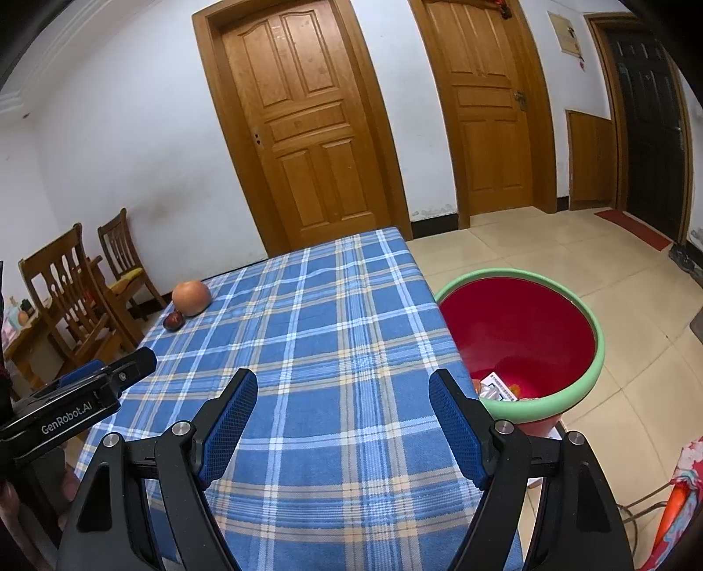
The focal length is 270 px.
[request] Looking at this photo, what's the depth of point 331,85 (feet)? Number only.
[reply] 4.4
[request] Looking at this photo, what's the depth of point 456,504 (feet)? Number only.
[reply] 0.4
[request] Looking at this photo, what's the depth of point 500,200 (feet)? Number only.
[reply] 6.0
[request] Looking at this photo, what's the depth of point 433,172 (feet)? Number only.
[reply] 5.0
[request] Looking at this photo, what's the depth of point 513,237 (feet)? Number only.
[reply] 4.9
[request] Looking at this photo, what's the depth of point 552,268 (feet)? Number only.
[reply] 3.8
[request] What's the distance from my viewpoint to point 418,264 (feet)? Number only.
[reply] 4.9
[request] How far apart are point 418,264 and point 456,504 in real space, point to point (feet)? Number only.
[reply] 4.8
